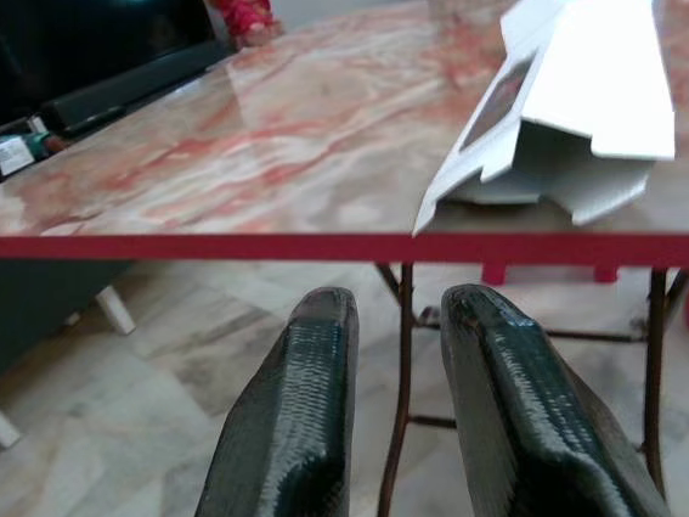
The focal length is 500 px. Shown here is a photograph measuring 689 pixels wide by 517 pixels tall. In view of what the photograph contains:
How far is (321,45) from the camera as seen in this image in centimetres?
72.1

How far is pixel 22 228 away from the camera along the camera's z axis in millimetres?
351

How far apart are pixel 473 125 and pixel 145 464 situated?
1.066m

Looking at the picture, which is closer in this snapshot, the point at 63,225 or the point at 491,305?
the point at 491,305

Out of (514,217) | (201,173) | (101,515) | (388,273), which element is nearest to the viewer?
(514,217)

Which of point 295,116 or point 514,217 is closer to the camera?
point 514,217

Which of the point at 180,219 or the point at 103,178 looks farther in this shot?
the point at 103,178

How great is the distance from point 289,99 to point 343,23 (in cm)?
44.2

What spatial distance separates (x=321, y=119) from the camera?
40.5cm

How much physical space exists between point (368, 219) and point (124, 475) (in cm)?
105.7

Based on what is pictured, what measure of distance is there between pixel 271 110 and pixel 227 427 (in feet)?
1.432

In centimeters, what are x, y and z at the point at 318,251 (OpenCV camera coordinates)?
(-1.3, -0.4, 25.0)

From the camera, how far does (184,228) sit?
289 mm

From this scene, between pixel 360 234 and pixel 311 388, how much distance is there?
0.175 metres

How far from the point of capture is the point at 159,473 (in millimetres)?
1039

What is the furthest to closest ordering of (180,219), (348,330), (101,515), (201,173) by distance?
1. (101,515)
2. (201,173)
3. (180,219)
4. (348,330)

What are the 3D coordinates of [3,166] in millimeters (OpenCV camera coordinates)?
(-721, -195, 1072)

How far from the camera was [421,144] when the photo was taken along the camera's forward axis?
1.032 ft

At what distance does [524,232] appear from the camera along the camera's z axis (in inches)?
7.84

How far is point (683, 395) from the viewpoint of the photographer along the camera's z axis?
90.3cm

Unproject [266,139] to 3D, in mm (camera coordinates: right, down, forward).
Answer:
(-62, -95, 396)

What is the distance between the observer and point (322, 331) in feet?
0.242

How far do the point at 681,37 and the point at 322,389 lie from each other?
46.6 centimetres
